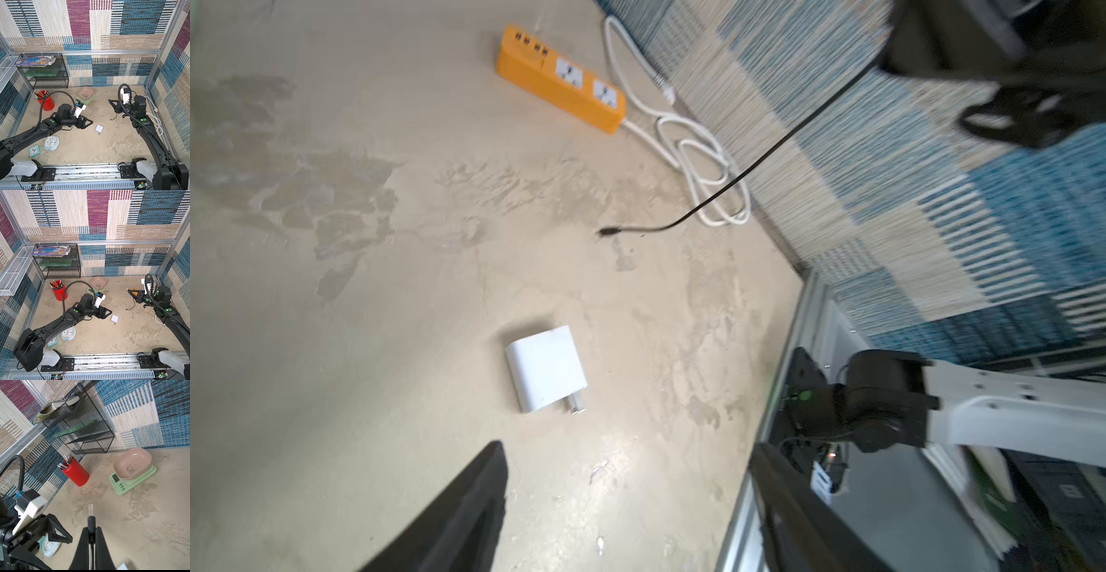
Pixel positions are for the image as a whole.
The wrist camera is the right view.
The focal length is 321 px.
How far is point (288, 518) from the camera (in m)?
0.171
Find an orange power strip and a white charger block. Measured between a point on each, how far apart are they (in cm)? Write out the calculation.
Orange power strip: pixel (562, 82), depth ≈ 38.7 cm
White charger block: pixel (546, 368), depth ≈ 25.5 cm
Offset in the image plane ≈ 28.8 cm
Depth offset = 38.7 − 25.5 = 13.2 cm
Distance = √(offset in the image plane² + depth offset²) = √(28.8² + 13.2²) = 31.7 cm
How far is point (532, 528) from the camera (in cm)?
22.9
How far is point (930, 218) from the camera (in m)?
0.498
